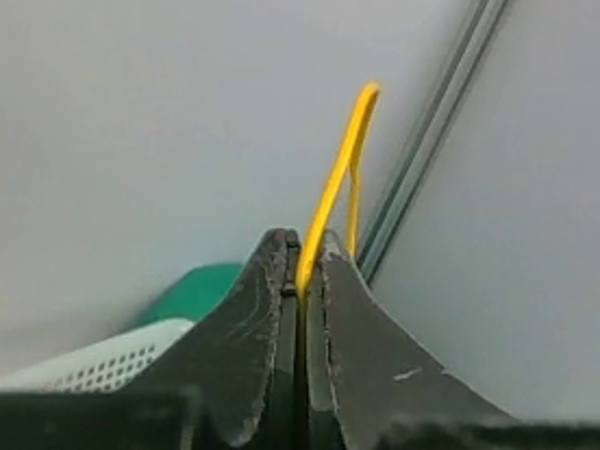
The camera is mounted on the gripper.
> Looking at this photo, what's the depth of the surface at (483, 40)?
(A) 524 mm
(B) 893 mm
B
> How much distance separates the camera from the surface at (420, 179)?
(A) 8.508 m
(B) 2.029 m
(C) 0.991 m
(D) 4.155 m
C
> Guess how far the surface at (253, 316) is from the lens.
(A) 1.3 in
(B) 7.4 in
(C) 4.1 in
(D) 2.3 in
C
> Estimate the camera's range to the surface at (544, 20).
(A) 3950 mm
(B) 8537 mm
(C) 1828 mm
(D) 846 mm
D
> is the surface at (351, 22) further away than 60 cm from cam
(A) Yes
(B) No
A
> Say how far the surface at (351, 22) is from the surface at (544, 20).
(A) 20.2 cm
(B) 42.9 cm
A
